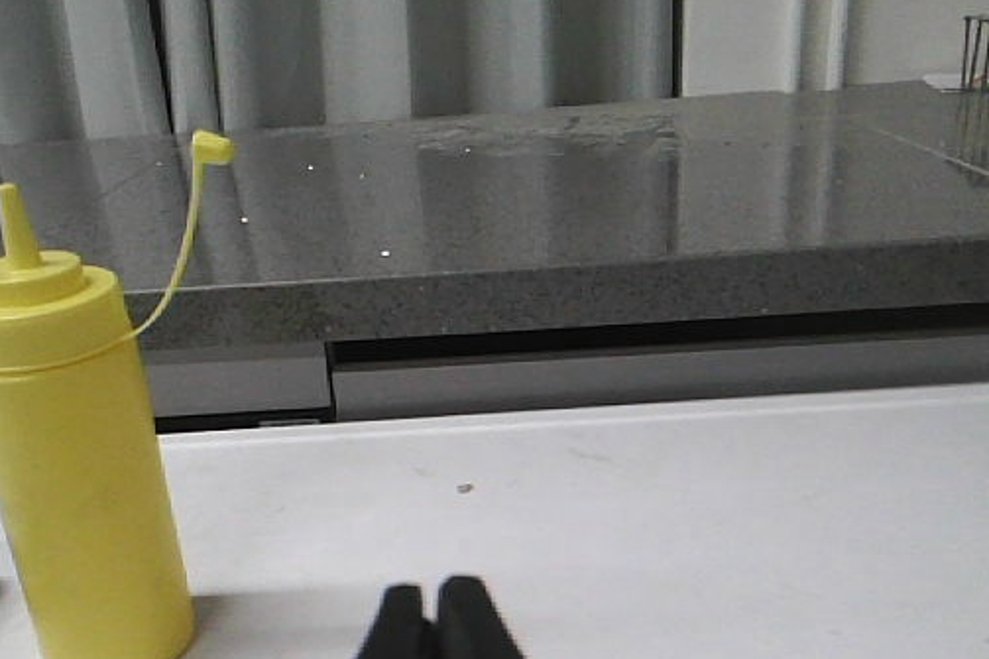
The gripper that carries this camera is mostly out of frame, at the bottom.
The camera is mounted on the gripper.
The bottle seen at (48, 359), left or right of the fingertips, and how much?
Best guess: 13.7 centimetres left.
If the hand keeps moving straight where it points, how far until the fingertips are level with the bottle?
22.0 centimetres forward.
